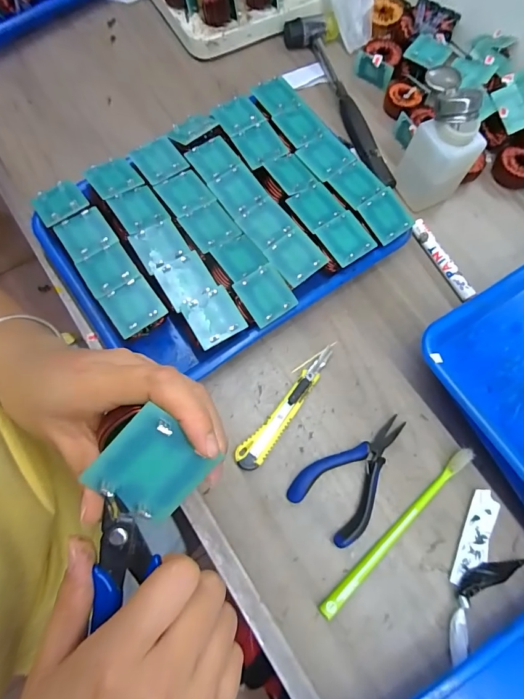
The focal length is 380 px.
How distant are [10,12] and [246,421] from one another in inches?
23.43

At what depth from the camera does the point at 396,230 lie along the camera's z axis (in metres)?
0.381

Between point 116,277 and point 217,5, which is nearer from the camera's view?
point 116,277

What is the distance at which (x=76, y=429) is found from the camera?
0.614 feet

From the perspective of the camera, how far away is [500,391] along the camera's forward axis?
0.351m

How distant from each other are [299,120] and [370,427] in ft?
1.101

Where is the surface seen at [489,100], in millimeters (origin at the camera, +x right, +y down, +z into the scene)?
(257, -282, 433)

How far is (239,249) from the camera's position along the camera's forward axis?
0.367 meters

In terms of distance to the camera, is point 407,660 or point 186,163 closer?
point 407,660

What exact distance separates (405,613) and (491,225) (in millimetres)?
413

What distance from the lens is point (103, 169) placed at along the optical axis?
387mm

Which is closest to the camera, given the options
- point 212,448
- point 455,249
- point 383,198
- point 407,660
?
point 212,448

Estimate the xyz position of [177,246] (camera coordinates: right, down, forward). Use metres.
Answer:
(-0.080, -0.098, 0.364)

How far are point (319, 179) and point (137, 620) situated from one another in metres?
0.392

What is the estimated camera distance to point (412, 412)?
37.2cm

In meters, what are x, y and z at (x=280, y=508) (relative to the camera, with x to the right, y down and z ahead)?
(0.017, 0.143, 0.344)

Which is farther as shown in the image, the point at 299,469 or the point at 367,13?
the point at 367,13

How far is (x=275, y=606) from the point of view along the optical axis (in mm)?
319

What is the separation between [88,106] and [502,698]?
0.727 meters

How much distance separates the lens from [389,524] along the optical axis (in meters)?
0.340

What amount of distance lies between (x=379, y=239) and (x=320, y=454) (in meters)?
0.217

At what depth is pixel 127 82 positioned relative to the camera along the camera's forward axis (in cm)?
49.4

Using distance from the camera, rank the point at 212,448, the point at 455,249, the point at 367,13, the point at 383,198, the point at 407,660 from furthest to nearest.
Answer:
the point at 367,13 > the point at 455,249 > the point at 383,198 > the point at 407,660 > the point at 212,448
